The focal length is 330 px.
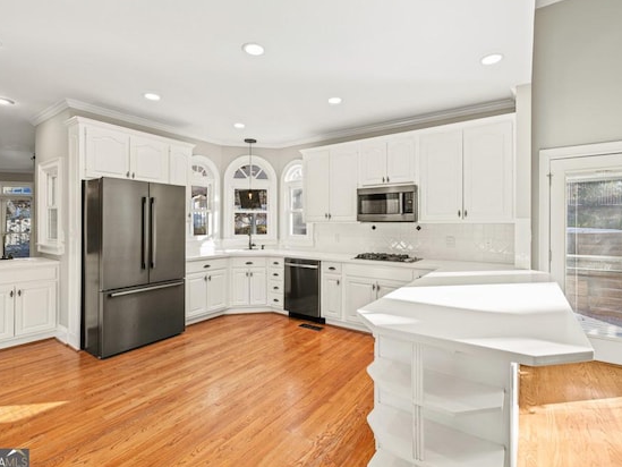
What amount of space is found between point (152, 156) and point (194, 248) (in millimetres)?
1480

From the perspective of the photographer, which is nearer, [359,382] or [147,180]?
[359,382]

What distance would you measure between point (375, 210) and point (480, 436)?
9.54 ft

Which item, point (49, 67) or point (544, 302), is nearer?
point (544, 302)

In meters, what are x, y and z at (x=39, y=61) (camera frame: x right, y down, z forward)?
(-2.22, -1.40, 2.77)

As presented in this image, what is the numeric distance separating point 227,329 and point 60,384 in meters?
1.71

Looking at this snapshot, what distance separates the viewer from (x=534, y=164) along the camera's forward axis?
342 centimetres

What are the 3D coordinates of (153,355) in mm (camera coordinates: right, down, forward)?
(-1582, 1226, 3415)

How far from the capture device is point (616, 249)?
10.1 feet

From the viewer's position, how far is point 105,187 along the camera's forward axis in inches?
132

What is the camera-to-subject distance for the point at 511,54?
2560mm

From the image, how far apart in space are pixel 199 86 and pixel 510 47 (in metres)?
2.69

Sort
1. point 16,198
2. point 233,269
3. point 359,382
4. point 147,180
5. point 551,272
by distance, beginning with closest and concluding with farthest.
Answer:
point 359,382
point 551,272
point 147,180
point 233,269
point 16,198

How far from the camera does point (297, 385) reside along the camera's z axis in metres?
2.73

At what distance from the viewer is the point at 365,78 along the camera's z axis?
3032 mm

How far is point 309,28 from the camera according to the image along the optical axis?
2264 millimetres

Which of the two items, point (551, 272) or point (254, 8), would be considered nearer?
point (254, 8)

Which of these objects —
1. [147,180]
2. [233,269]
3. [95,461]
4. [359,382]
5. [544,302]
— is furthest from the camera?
[233,269]

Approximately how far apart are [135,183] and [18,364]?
6.66ft

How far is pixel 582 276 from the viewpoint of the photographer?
322 centimetres

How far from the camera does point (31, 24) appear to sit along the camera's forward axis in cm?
226

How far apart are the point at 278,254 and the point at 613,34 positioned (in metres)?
4.33

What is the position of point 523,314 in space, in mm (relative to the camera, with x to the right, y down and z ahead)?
(909, 345, 1401)
